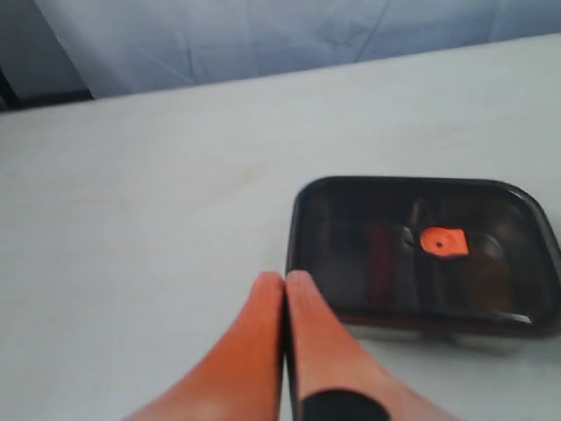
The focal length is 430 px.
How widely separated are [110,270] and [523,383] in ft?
1.37

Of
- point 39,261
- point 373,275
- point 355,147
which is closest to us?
point 373,275

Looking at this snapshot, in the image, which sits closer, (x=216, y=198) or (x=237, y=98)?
(x=216, y=198)

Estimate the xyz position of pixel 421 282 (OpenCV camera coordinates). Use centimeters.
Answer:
(11.5, 7.5, 35.3)

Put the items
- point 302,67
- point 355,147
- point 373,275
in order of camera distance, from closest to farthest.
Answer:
point 373,275
point 355,147
point 302,67

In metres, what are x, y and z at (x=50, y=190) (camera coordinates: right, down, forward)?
(-0.302, 0.000, 0.573)

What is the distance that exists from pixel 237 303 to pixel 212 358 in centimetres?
37.8

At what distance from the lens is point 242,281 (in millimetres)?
458

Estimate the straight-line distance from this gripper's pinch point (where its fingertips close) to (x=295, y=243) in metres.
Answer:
0.28

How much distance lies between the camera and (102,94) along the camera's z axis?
0.76 metres

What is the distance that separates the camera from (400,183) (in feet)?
1.44

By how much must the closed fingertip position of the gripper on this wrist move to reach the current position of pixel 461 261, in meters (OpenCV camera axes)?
(0.150, 0.027, 0.243)

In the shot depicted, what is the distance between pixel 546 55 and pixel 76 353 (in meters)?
0.74

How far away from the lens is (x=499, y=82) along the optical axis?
2.058ft

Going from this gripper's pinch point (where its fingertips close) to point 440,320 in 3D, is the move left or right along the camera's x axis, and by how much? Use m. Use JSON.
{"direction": "right", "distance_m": 0.123}

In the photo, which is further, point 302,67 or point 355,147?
point 302,67

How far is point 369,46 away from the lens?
738 mm

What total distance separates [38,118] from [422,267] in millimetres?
611

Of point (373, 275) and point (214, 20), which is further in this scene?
point (214, 20)

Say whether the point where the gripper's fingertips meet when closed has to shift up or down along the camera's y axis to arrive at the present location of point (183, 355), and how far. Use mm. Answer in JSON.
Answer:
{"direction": "down", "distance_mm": 125}

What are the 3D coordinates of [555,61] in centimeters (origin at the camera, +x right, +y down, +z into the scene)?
(40.8, -19.1, 64.4)

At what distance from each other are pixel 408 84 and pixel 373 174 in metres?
0.19

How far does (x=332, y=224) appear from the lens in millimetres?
468

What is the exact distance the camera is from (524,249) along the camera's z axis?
401 millimetres

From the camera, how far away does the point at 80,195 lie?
1.846 ft

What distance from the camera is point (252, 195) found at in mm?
535

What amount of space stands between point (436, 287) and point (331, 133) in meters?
0.29
